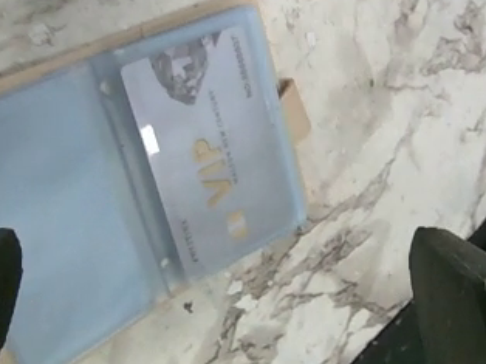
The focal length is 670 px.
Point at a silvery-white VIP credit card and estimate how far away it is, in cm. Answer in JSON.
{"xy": [211, 138], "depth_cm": 25.9}
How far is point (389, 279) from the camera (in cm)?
36.6
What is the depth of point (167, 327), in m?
0.271
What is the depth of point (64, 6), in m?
0.230
